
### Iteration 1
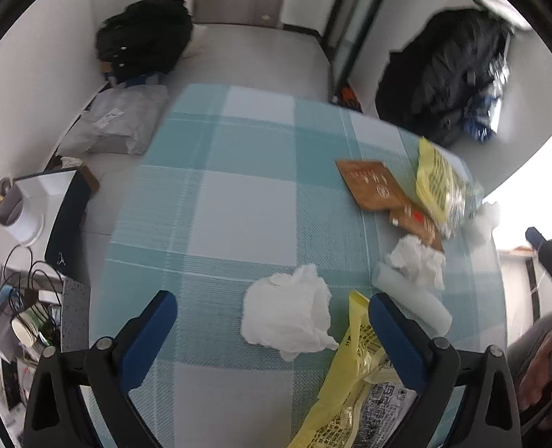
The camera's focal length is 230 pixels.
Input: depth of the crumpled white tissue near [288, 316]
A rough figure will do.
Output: Estimated at 0.12 m.

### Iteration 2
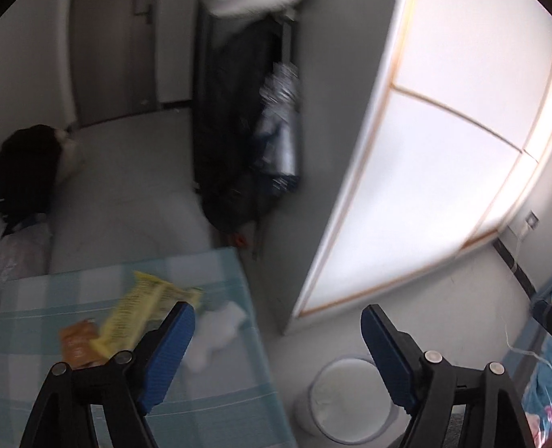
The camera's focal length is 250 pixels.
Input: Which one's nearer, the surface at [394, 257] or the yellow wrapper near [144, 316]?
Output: The yellow wrapper near [144, 316], it seems.
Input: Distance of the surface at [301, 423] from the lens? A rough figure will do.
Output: Somewhere near 0.49 m.
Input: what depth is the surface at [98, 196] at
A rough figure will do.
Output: About 1.06 m from the camera.

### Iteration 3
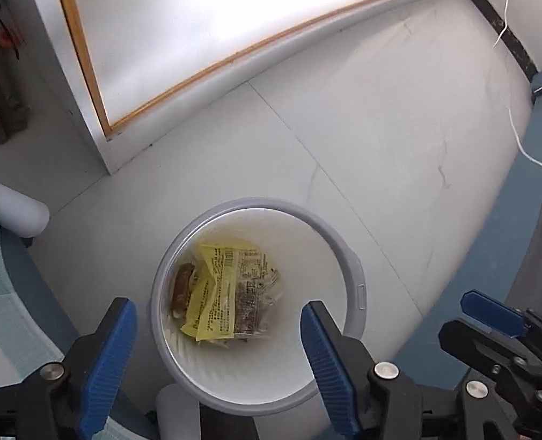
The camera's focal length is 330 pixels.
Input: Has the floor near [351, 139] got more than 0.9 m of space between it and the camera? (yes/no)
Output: no
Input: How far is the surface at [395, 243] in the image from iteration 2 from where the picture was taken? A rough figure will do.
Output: Close to 0.55 m.
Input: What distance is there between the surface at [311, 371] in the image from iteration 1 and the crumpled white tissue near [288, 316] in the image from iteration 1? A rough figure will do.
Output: Looks like 0.05 m.
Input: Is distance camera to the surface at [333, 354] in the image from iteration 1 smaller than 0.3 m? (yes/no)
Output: yes
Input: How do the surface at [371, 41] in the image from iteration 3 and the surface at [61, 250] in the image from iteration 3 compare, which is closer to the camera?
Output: Looks like the surface at [61, 250] in the image from iteration 3.
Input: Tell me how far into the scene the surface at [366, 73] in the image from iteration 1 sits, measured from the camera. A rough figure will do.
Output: Its depth is about 0.86 m.
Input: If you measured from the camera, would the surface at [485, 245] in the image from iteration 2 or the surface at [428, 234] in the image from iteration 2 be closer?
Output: Pretty sure it's the surface at [428, 234] in the image from iteration 2.
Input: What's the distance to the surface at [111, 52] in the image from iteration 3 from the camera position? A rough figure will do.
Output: Roughly 0.24 m from the viewpoint.
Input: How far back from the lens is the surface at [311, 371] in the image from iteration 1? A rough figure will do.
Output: I'd say 0.13 m.
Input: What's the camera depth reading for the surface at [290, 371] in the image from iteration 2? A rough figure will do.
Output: Estimated at 0.62 m.
